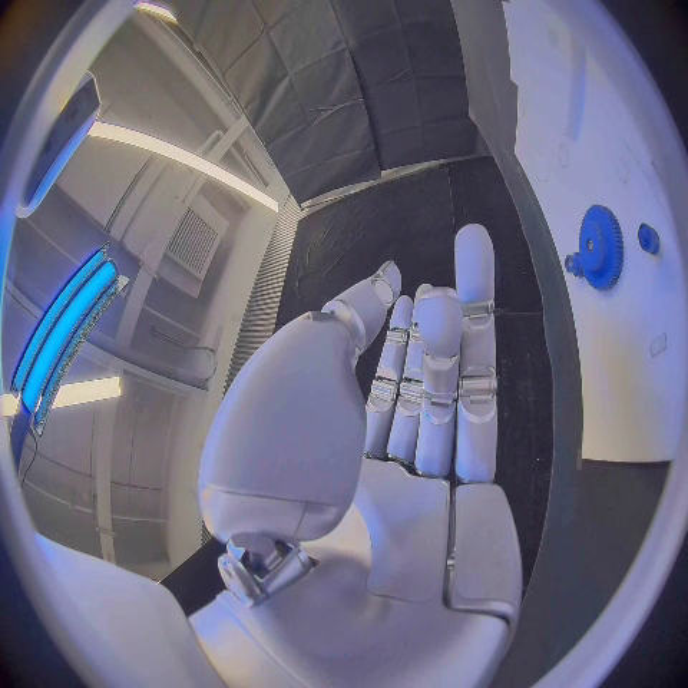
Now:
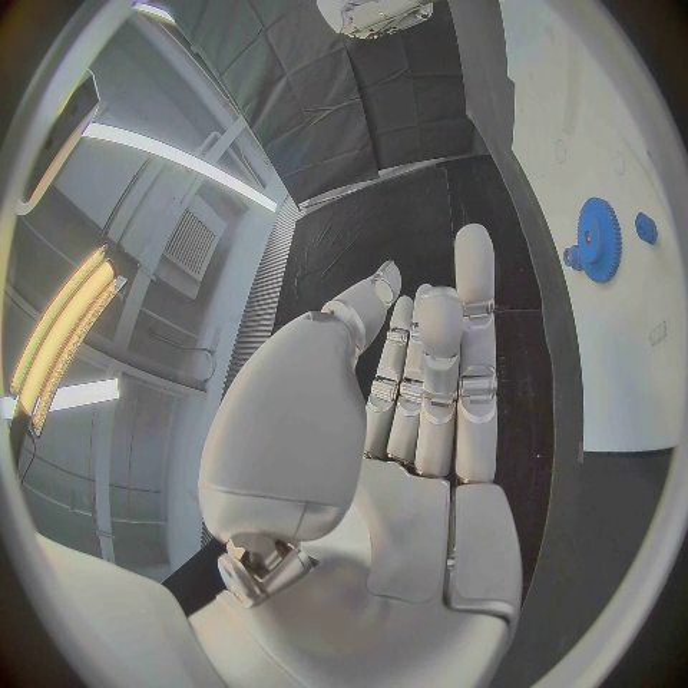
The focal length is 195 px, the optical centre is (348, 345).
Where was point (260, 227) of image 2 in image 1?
[262, 226]
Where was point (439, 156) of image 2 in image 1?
[441, 158]
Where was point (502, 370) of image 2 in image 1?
[503, 373]
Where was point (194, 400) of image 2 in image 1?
[195, 399]
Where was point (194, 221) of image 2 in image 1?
[196, 220]
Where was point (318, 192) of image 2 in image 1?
[320, 192]
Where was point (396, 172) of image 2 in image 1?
[398, 173]
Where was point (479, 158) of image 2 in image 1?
[481, 159]
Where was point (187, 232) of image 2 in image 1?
[189, 231]
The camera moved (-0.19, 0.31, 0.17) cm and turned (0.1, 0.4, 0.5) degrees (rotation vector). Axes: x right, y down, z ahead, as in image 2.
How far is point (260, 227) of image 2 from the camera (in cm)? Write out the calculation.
Match in image 1: (262, 226)
Lens distortion: too large to triangulate
Depth by eye ≈ 157.3 cm
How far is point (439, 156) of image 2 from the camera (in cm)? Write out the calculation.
Match in image 1: (441, 158)
Lens distortion: too large to triangulate
Depth by eye ≈ 79.6 cm
